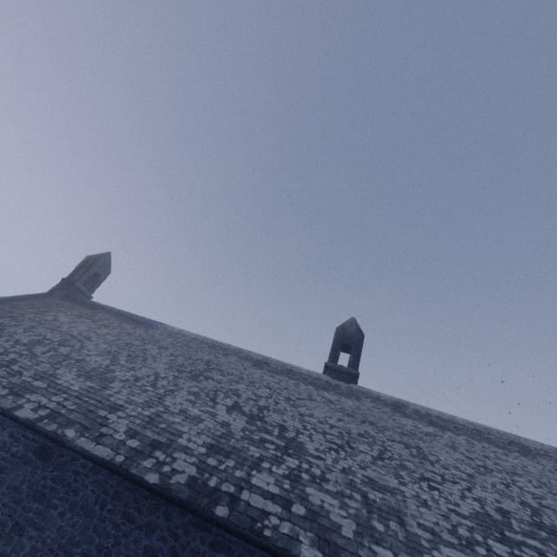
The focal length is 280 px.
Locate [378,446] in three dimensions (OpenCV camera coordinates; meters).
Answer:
(3.71, 6.24, 10.38)

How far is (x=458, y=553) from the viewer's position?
680cm

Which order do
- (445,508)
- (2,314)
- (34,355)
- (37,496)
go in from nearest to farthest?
1. (37,496)
2. (445,508)
3. (34,355)
4. (2,314)

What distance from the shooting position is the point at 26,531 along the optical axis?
6.86 meters

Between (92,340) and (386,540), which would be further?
(92,340)

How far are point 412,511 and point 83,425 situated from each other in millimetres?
9964

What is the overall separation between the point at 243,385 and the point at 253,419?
2.43m

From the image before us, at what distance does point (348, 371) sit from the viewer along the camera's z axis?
14859 millimetres

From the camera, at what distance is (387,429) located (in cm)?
1156

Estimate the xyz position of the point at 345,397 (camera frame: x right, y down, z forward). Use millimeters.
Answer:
(3285, 5785, 13562)

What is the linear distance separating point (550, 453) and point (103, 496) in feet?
55.2

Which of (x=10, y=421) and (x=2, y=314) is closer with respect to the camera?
(x=10, y=421)

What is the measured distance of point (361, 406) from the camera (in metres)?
13.1

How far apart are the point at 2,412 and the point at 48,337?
5.60 meters

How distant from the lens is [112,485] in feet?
23.9

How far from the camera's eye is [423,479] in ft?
29.8

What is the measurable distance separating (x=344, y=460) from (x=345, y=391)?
16.2 ft

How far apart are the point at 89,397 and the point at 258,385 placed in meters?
6.54

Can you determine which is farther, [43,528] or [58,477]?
[58,477]

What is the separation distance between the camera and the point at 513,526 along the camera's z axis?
7.91 metres

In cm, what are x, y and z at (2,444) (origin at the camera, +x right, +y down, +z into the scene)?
(-806, 484, 812)

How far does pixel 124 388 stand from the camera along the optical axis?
1059cm

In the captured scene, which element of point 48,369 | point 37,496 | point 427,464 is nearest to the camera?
point 37,496
